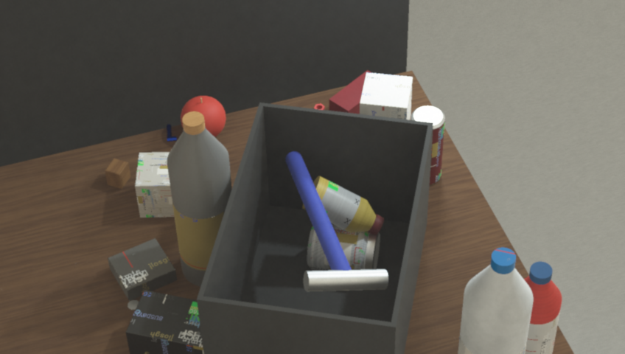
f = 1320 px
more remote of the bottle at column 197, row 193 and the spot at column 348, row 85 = spot at column 348, row 85
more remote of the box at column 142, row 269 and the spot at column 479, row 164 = spot at column 479, row 164
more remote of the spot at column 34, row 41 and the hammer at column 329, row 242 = spot at column 34, row 41
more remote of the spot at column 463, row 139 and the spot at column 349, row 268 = spot at column 463, row 139
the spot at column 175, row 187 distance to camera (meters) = 1.86
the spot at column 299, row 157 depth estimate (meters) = 1.97
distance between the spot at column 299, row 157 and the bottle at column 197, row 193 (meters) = 0.19
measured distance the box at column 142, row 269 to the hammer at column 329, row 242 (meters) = 0.35
